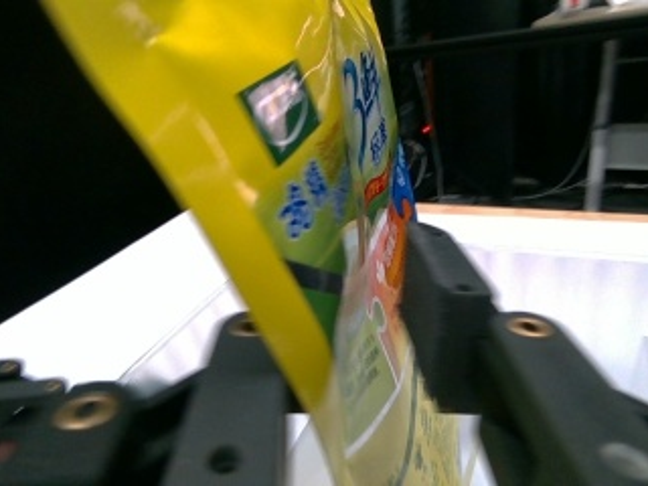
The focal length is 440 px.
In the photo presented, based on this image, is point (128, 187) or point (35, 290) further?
point (128, 187)

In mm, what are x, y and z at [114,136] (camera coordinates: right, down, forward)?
(-553, -281, 1161)

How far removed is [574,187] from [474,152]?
44.4 cm

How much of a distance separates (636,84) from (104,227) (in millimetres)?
1682

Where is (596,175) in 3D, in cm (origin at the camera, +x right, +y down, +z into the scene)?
(87.6, -21.8, 140.0)

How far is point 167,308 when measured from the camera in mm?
372

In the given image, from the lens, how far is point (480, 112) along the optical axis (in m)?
1.574

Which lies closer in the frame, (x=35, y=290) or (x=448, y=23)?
(x=35, y=290)

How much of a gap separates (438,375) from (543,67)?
1.886 metres

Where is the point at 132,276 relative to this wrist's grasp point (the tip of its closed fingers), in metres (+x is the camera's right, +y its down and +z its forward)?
(-0.197, 0.026, 0.320)

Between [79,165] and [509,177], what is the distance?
4.349ft

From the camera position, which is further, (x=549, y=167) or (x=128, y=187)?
(x=549, y=167)

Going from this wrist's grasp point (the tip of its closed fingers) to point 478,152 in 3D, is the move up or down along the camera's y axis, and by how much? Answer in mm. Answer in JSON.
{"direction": "up", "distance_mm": 346}

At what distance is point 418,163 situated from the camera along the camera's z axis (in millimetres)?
1892

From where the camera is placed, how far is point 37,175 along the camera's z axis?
0.993 m

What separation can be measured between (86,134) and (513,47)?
3.365 feet

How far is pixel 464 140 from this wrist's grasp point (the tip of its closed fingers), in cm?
175.4

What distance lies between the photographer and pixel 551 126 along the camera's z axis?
5.620 ft

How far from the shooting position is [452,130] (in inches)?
70.89

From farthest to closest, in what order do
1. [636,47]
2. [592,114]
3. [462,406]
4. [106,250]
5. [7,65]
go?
1. [592,114]
2. [636,47]
3. [106,250]
4. [7,65]
5. [462,406]

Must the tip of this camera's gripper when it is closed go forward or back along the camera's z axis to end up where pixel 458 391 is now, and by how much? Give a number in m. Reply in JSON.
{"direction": "back", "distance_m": 0.032}

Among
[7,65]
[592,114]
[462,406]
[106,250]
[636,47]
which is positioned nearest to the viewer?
[462,406]

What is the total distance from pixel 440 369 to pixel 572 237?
327 millimetres

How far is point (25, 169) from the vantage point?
96.9cm

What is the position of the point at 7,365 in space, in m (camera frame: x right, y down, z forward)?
(-0.127, 0.049, 0.176)

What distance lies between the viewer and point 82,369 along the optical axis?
0.320 metres

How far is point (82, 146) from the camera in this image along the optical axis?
42.54 inches
